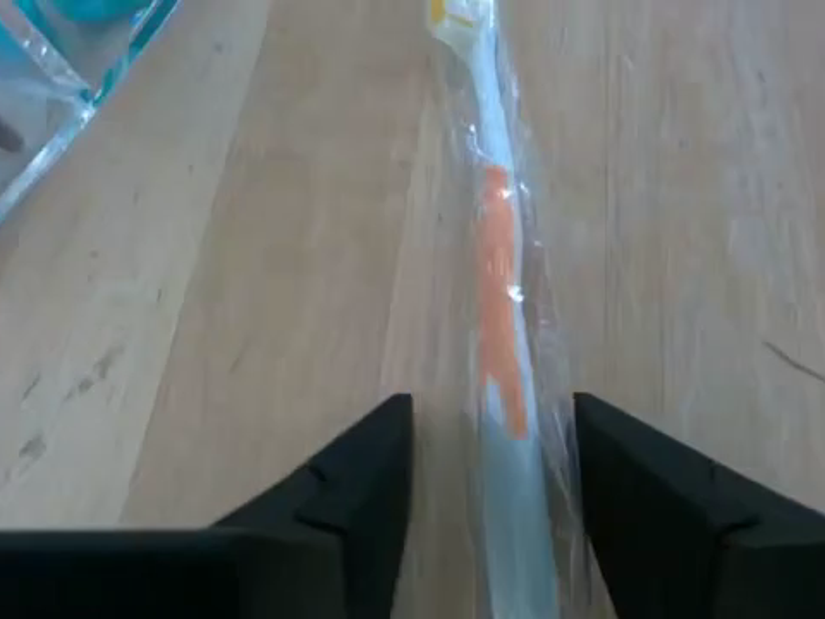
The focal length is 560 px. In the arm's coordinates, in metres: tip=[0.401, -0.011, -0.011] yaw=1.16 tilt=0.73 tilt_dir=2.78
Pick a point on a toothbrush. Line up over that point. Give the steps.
Toothbrush: pixel (521, 575)
Where the gripper would land: (487, 411)
Gap right in the image ≈ 0.004 m
Gap up in the image ≈ -0.029 m
Image right, in the arm's axes = (cos(yaw), sin(yaw)) = (cos(1.16), sin(1.16)) = (0.399, 0.917)
Image up, in the arm's axes = (-sin(yaw), cos(yaw)) = (-0.917, 0.399)
Move = gap right × image right + gap up × image up = 0.004 × (0.399, 0.917) + (-0.029) × (-0.917, 0.399) = (0.028, -0.008) m
Target = tip + move = (0.401, -0.011) + (0.028, -0.008) = (0.429, -0.019) m
Distance to move = √(0.028² + (-0.008)²) = 0.029 m
Lined up to begin with (within 0.02 m)? 0.029 ≥ 0.02, so no
